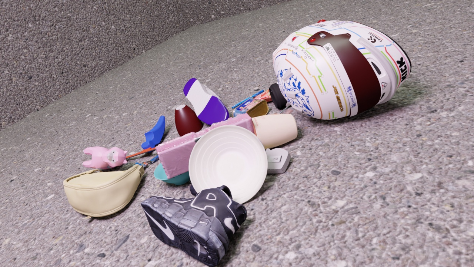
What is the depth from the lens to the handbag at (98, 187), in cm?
91.9
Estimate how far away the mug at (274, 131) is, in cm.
86.7
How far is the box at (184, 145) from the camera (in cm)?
83.2
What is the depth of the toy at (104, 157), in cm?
104.4
